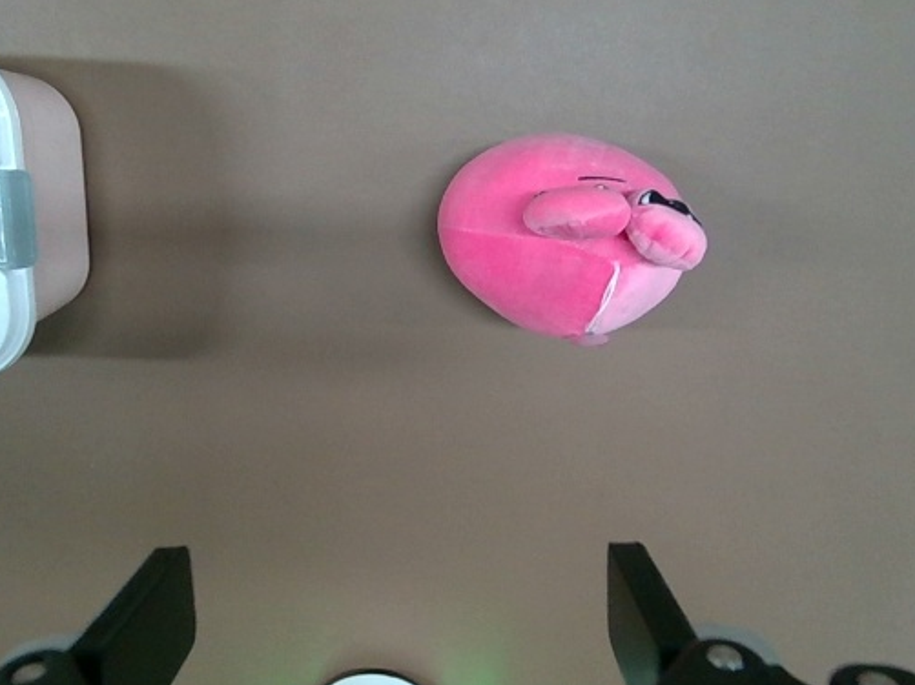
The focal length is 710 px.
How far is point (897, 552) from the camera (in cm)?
66.3
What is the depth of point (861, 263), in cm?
59.9
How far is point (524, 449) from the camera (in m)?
0.646
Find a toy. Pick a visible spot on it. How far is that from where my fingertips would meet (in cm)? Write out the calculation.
Where the fingertips would meet: at (401, 558), depth ≈ 16.4 cm
Toy: at (565, 234), depth ≈ 42.6 cm
Forward = object depth - fingertip depth = 42.6 - 16.4 = 26.2 cm
Right of the fingertips ≈ 8.2 cm
Down from the fingertips ≈ -10.0 cm
Total distance = sqrt(forward^2 + right^2 + down^2) = sqrt(26.2^2 + 8.2^2 + (-10.0)^2) = 29.2 cm
